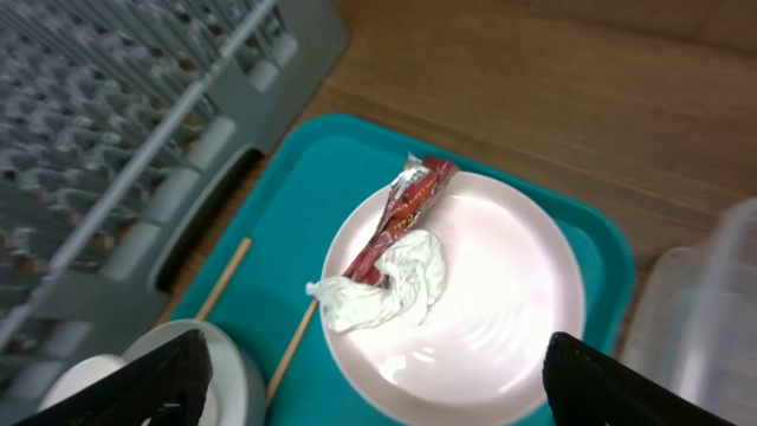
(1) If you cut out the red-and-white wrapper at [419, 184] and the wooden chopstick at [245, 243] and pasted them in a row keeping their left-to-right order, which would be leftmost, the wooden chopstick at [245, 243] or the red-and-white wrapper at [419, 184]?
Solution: the wooden chopstick
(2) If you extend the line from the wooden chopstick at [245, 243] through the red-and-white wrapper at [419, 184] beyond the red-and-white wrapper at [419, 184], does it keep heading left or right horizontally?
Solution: right
